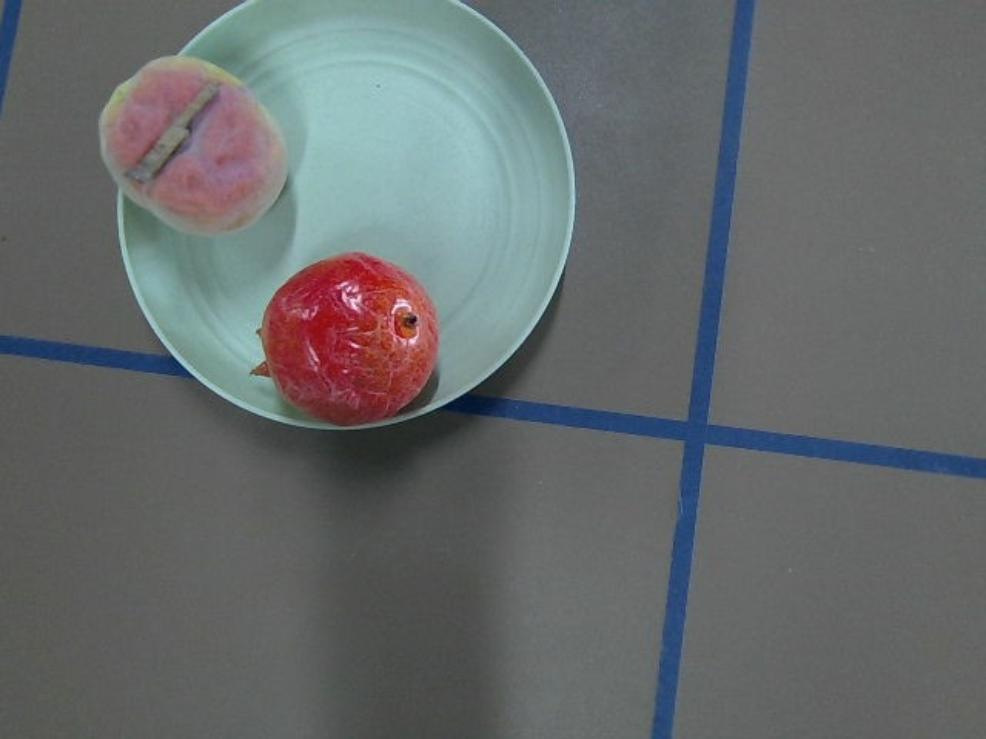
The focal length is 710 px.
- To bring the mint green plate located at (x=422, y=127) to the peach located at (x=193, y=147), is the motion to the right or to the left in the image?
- left
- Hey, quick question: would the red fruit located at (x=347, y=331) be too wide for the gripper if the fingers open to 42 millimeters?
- yep
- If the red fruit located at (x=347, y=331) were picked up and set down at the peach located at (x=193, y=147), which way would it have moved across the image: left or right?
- left
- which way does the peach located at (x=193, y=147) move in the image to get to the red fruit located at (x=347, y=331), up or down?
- down
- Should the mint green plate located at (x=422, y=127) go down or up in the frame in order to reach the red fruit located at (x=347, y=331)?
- down
